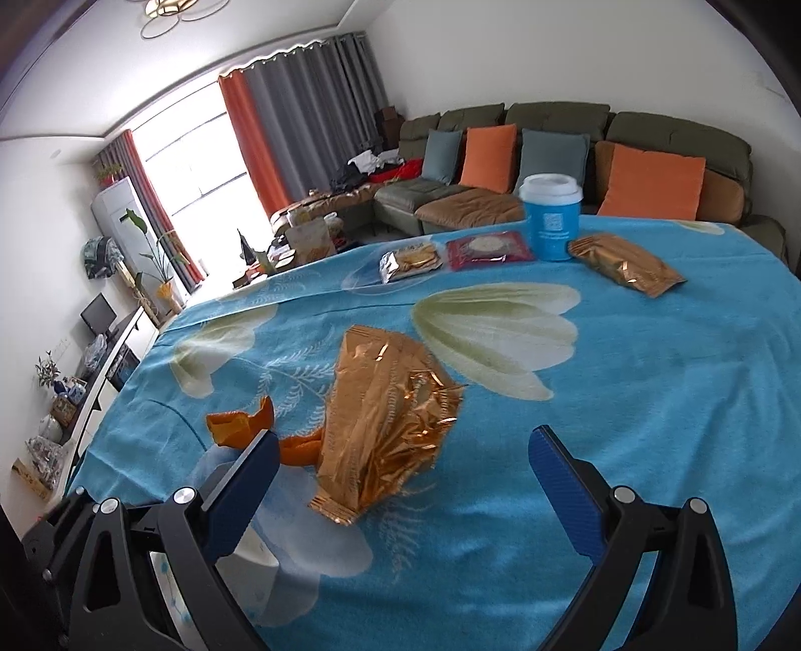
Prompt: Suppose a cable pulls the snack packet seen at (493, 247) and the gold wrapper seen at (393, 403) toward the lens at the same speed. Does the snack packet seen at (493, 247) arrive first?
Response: no

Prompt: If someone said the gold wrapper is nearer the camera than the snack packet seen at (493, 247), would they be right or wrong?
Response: right

